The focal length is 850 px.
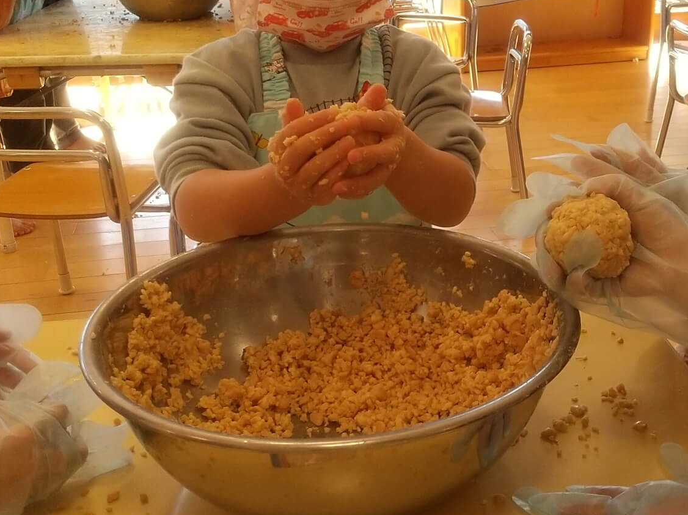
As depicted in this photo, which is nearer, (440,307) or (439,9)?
(440,307)

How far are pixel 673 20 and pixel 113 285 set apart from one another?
263 cm

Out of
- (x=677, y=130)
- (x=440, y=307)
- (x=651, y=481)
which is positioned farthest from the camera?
(x=677, y=130)

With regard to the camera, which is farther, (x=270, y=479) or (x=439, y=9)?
(x=439, y=9)

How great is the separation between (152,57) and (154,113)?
2136 mm

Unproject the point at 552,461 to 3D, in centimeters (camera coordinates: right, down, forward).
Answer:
(21, 21, 84)

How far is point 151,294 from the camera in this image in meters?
0.92

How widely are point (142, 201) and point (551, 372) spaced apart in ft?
5.89

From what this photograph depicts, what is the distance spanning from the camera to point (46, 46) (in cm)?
257

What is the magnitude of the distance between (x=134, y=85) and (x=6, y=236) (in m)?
2.08

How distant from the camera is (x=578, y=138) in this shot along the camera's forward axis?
152 inches

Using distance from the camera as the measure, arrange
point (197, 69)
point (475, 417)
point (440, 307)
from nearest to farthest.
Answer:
point (475, 417)
point (440, 307)
point (197, 69)

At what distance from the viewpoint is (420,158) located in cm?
104

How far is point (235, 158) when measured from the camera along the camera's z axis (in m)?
1.14

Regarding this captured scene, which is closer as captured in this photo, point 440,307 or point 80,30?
point 440,307

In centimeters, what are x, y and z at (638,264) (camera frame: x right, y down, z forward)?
(29, 1, 82)

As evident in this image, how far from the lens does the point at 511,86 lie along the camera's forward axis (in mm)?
3206

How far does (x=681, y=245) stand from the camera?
2.63ft

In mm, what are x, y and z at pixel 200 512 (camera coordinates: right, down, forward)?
(-130, 235, 803)

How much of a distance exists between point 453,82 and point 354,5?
20cm

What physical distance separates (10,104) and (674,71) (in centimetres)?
263

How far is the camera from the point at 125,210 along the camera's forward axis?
86.9 inches

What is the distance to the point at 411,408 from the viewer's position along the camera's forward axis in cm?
86
